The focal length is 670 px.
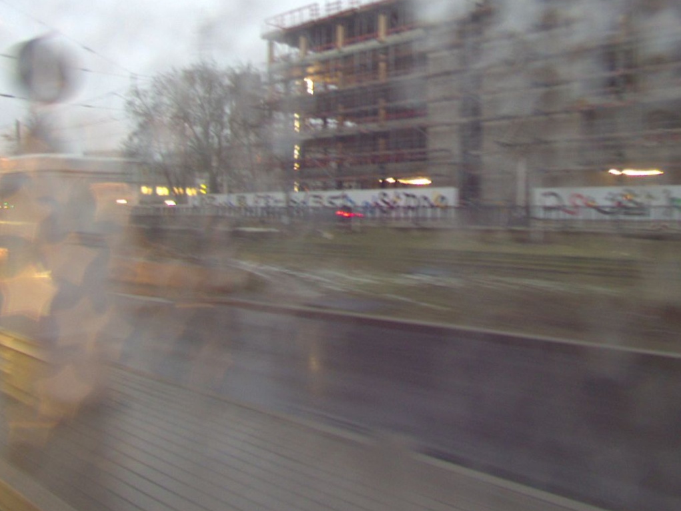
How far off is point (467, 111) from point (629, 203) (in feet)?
59.6

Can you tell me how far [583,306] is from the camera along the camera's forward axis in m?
9.80

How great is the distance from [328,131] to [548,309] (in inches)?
2201

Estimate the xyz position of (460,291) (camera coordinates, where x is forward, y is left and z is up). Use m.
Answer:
(12.77, -2.32, -0.67)

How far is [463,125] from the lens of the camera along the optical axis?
5271 centimetres

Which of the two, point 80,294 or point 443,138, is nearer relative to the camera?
point 80,294

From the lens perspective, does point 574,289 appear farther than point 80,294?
No

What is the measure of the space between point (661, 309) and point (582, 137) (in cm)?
3994

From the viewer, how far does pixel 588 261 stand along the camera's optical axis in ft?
66.7

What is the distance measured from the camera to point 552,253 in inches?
966

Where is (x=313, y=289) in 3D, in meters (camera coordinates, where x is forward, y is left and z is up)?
(13.27, 0.52, -0.64)

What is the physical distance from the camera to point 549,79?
4694cm

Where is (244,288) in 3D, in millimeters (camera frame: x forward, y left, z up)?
(12700, 1791, -598)

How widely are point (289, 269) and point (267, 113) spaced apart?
173ft

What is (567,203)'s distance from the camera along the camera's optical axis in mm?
43076

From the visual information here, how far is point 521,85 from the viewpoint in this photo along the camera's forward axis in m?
48.7

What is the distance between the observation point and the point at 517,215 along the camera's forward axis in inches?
1946

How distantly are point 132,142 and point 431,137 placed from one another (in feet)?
116

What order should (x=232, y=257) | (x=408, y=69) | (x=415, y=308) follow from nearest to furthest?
1. (x=415, y=308)
2. (x=232, y=257)
3. (x=408, y=69)

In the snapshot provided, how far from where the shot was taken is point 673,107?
40.4 metres

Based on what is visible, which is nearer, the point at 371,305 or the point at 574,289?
the point at 371,305

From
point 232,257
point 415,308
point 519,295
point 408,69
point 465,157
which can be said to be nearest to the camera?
point 415,308

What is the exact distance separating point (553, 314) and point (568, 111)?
4092cm
